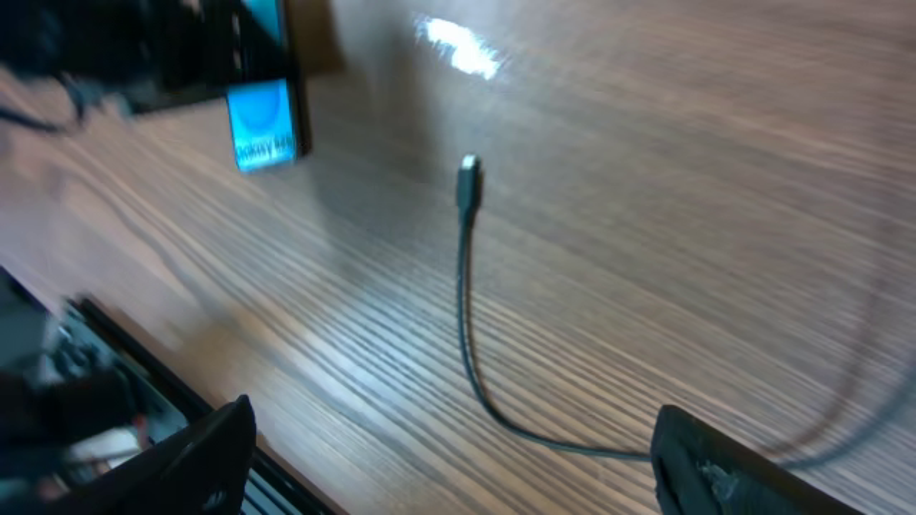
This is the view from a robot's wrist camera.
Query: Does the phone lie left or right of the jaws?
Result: Left.
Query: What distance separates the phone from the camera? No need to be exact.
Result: 33 centimeters.
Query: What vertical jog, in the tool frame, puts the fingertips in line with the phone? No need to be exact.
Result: 3 centimeters up.
